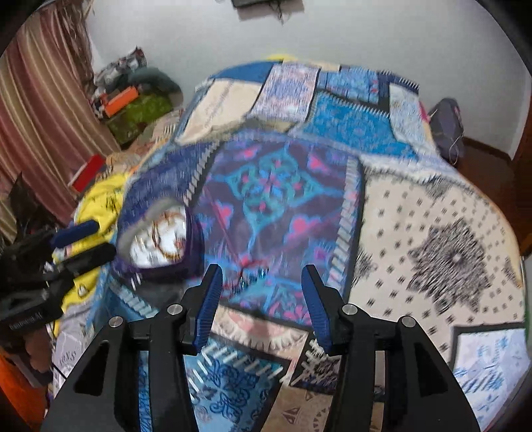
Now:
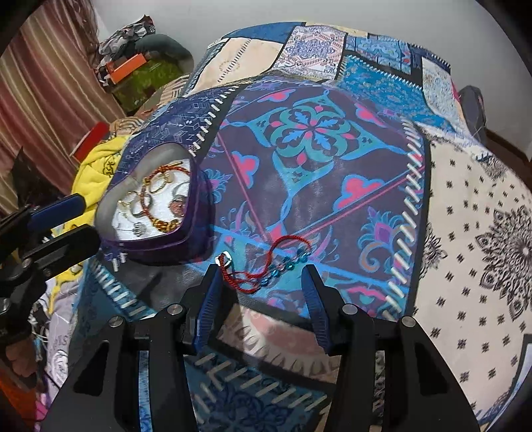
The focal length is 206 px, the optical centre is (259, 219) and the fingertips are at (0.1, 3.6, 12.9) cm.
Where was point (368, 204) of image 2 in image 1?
[308, 236]
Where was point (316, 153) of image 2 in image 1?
[272, 202]
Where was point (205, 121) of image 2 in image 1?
[194, 176]
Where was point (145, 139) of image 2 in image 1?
[148, 187]
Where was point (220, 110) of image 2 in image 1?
[205, 167]
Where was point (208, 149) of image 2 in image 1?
[198, 198]
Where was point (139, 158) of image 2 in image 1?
[145, 204]
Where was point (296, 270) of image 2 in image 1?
[258, 282]
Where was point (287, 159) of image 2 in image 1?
[252, 207]
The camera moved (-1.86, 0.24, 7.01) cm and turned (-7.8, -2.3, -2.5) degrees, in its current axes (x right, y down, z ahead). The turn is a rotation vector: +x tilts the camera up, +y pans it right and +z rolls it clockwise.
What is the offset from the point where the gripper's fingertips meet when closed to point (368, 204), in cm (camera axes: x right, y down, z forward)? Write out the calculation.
Match in image 1: (308, 236)
Lens distortion: too large to triangulate
Depth ≈ 12.7 cm
Right of the camera ≈ 7.5 cm
Down from the camera ≈ -1.1 cm
From the fingertips = (right, down, depth) - fingertips = (7.5, -1.1, 12.7) - (0.1, 3.6, 12.9) = (7.4, -4.7, -0.2) cm
Between the fingers? no
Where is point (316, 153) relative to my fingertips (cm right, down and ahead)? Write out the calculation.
Match in image 1: (272, 202)
Lens distortion: too large to triangulate
Depth ≈ 14.6 cm
Right of the camera ≈ 4.3 cm
Down from the camera ≈ -5.0 cm
From the fingertips = (right, down, depth) - fingertips = (4.3, -5.0, 14.6) - (0.1, 3.6, 12.9) = (4.2, -8.6, 1.7) cm
Between the fingers? no
